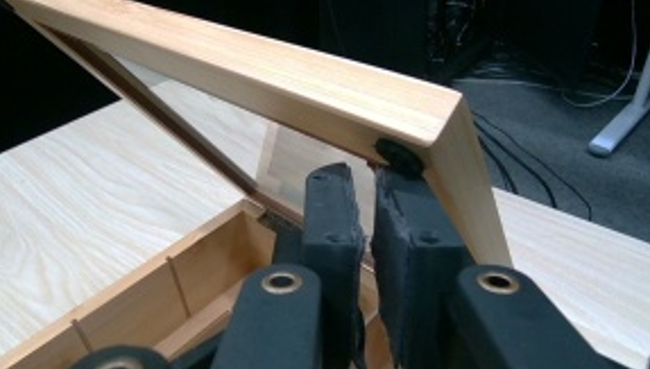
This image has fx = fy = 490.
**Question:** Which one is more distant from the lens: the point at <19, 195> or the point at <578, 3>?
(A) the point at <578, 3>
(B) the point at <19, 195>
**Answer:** A

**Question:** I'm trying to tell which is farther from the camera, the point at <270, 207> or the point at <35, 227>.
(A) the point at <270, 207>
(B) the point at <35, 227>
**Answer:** B

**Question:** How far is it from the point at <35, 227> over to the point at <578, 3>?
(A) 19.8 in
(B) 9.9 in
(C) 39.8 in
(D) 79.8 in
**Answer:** D

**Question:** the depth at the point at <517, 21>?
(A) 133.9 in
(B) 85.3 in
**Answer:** B

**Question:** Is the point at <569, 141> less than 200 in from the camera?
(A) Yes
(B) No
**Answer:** A

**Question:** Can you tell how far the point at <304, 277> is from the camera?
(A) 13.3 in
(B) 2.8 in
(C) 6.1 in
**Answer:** B

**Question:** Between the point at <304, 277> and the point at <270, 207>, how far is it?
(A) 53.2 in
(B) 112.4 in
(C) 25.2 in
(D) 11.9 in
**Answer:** D

